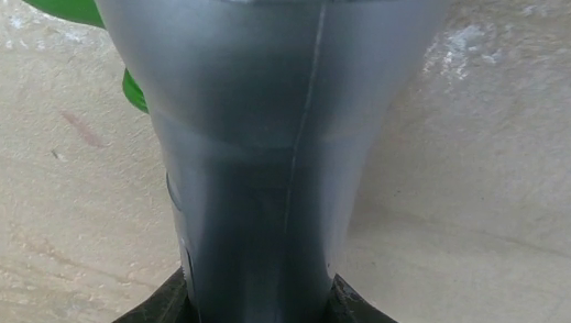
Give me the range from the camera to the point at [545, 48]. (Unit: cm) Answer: Approximately 11.5 cm
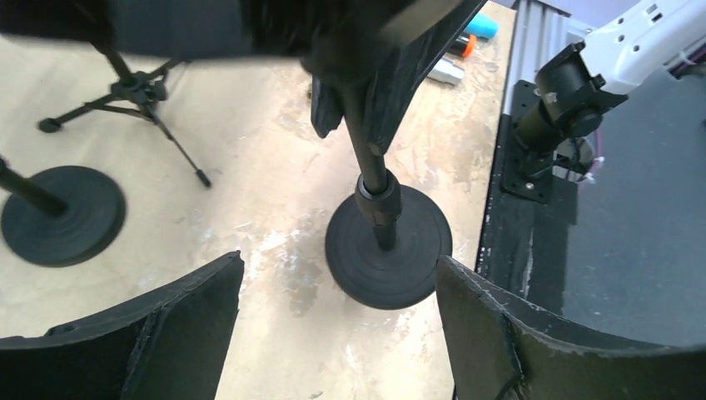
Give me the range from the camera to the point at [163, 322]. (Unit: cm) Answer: Approximately 8.5 cm
